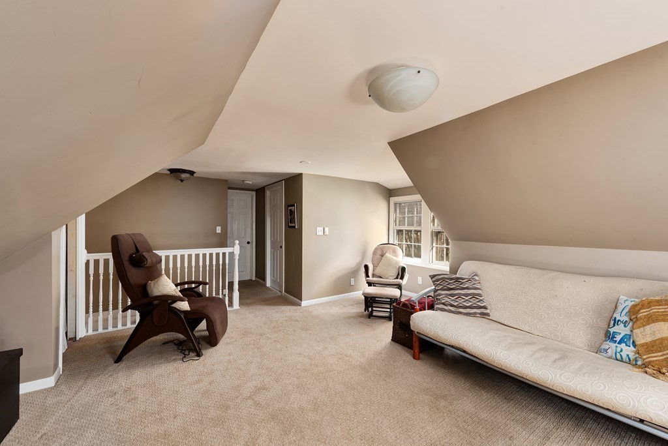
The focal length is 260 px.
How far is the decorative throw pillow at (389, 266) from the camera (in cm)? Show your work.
Opposite edges: (393, 255), (383, 278)
Real size ≈ 40.7 cm
Size in pixels = sqrt((393 - 383)^2 + (278 - 255)^2) = 25 px
Distance = focal length * real size / size in pixels = 260 * 40.7 / 25 = 423.3 cm
